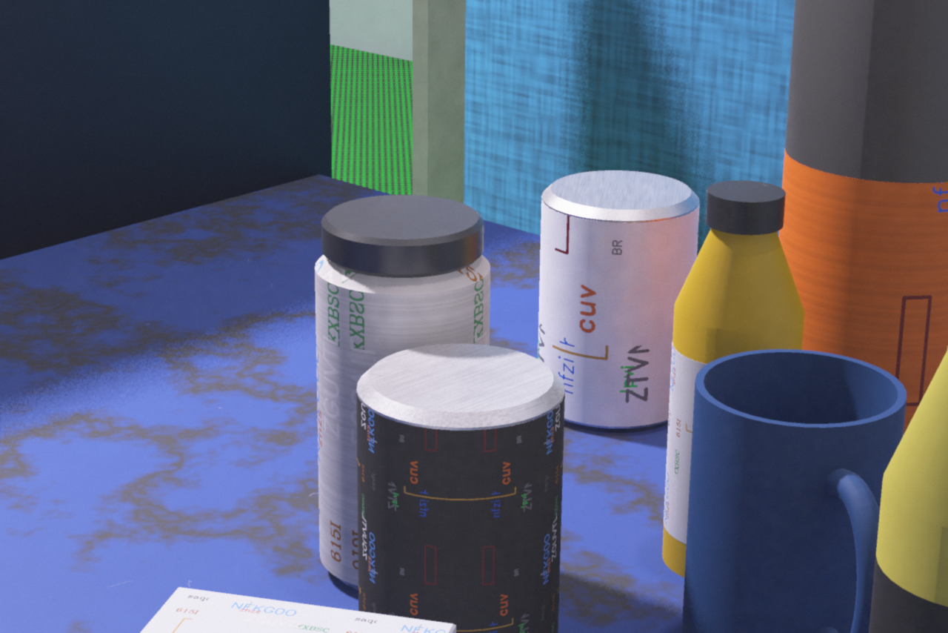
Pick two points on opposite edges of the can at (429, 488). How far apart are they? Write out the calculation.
Actual size ≈ 7.2 cm
Opposite edges: (358, 488), (561, 488)
Apparent size = 561 - 358 = 203 px
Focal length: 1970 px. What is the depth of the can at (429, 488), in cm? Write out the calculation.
Depth = focal length * actual size / apparent size = 1970 * 7.2 / 203 = 69.9 cm
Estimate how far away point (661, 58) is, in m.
1.339
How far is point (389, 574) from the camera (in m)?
0.697
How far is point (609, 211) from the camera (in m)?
0.896
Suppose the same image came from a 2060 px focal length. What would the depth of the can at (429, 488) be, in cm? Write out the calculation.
Depth = focal length * actual size / apparent size = 2060 * 7.2 / 203 = 73.1 cm
